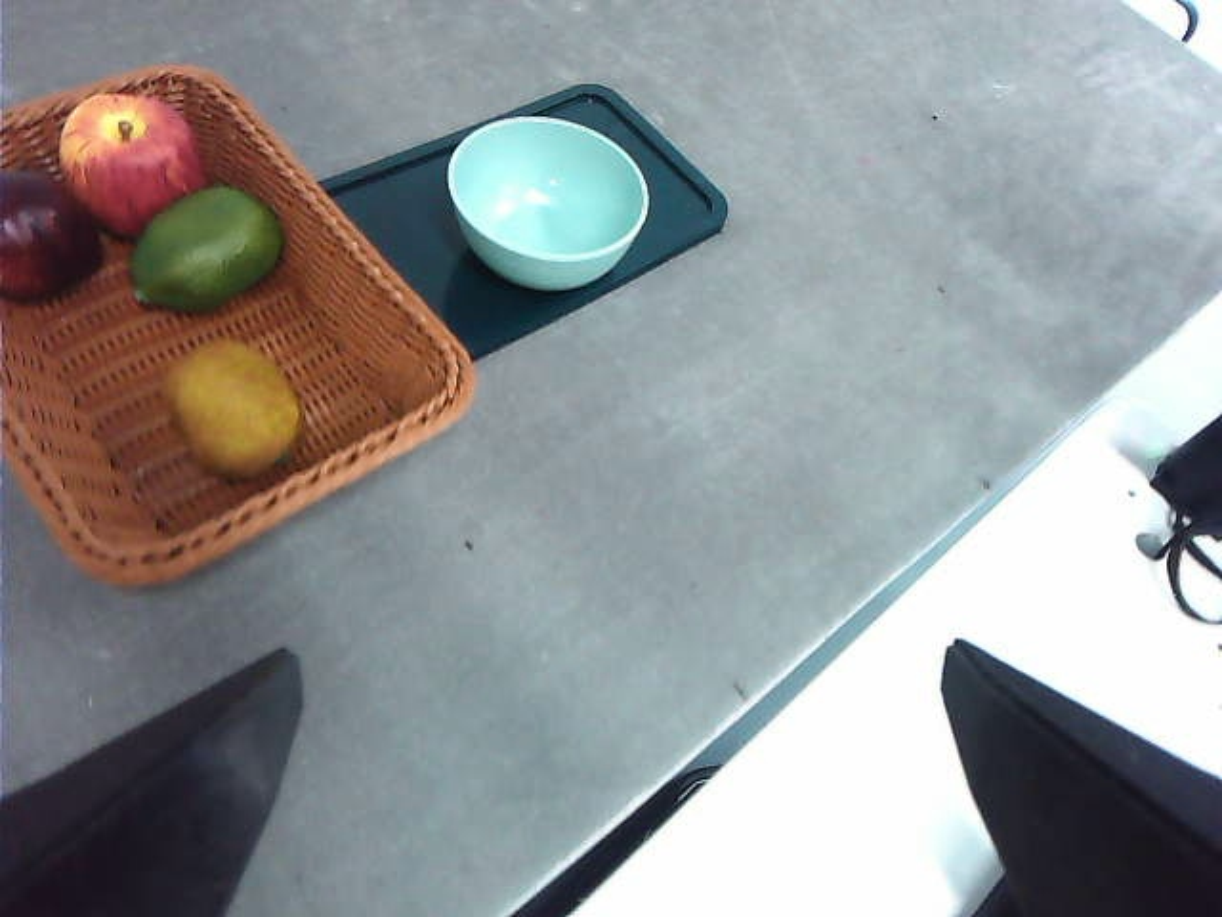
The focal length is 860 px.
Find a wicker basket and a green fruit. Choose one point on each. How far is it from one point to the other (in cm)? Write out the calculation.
Wicker basket: at (384, 363), depth ≈ 46.6 cm
Green fruit: at (209, 247), depth ≈ 44.7 cm
Offset in the image plane ≈ 10.2 cm
Depth offset = 46.6 − 44.7 = 1.9 cm
Straight-line distance = √(offset in the image plane² + depth offset²) = √(10.2² + 1.9²) = 10.4 cm
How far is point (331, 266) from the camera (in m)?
0.47
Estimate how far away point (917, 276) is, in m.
0.63
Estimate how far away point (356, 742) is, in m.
0.39
